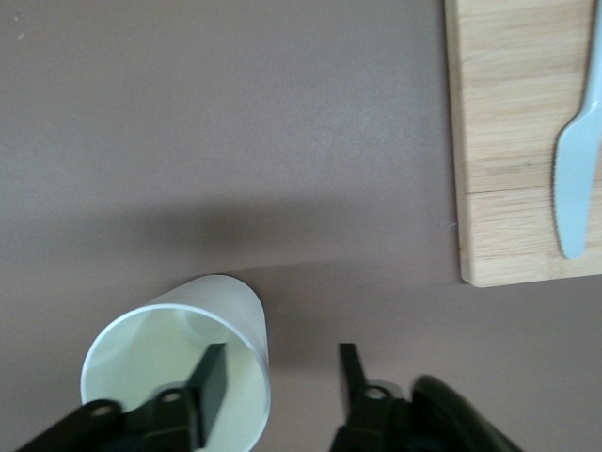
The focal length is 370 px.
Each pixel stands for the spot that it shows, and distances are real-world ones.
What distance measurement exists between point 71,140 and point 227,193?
94 mm

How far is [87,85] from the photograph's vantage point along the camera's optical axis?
0.671 ft

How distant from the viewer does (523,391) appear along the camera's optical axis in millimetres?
231

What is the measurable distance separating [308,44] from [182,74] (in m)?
0.072

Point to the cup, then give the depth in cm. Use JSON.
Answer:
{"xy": [174, 368], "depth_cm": 19.7}

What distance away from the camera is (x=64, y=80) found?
20.4cm

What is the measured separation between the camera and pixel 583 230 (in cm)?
19.8

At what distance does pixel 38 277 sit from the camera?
0.218 m

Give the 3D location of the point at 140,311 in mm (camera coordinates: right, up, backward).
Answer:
(-65, -33, -144)

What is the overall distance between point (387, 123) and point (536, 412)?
0.683ft

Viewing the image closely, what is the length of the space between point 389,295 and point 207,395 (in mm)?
127

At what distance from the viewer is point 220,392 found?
0.509 ft

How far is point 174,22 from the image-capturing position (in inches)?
7.90

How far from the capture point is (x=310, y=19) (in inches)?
7.92

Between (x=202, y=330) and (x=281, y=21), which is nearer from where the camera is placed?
(x=281, y=21)

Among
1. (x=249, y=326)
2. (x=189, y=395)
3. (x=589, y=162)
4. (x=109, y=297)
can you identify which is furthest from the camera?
(x=109, y=297)

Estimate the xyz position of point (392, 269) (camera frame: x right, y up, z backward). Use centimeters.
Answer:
(5.4, -2.6, -22.0)

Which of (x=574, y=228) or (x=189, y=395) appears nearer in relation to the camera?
(x=189, y=395)
